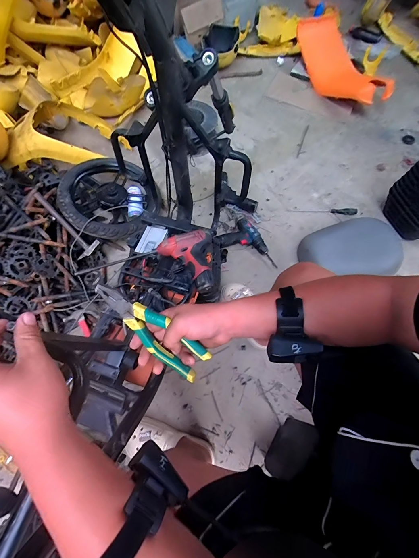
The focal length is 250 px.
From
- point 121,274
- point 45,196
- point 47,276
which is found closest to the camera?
point 121,274

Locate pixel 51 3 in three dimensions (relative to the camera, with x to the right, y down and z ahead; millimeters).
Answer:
(-738, -1285, 1178)

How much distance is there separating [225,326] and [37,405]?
9.06 inches

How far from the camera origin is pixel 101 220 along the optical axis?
3.624 feet

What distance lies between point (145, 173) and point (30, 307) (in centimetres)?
58.5

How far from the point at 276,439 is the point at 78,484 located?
2.320 ft

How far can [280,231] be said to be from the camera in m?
1.085

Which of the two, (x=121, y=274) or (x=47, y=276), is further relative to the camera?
(x=47, y=276)

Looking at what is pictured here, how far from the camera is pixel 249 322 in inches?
14.48

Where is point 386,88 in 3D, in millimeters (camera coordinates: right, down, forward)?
(838, -902, 1188)

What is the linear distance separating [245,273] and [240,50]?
1.240 meters

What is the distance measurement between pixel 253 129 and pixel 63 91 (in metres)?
0.876

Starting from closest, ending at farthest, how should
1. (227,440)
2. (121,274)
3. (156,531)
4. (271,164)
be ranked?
(156,531) → (121,274) → (227,440) → (271,164)

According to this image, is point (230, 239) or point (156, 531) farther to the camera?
point (230, 239)

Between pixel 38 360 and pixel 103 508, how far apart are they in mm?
141

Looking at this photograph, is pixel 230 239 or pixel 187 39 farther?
pixel 187 39

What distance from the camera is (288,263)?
1.027m

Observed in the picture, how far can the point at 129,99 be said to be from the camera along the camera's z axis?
1.226m

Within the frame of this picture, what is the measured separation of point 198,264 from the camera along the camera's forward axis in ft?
2.134

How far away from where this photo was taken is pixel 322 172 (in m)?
1.174

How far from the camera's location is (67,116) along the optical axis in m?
1.114

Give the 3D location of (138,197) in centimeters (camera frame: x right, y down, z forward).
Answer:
(-30.1, -34.9, 107.7)

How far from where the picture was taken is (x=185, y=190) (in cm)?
68.8
